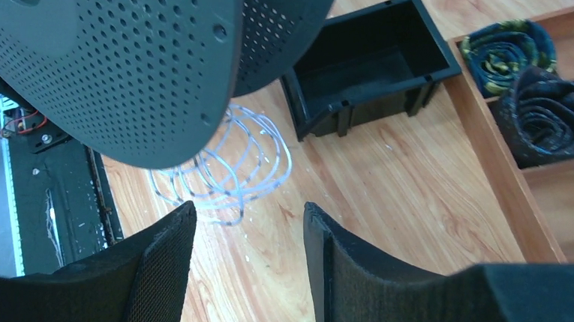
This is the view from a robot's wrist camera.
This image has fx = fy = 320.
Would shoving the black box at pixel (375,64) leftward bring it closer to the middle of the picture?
yes
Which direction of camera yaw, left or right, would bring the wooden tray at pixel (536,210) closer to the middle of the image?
right
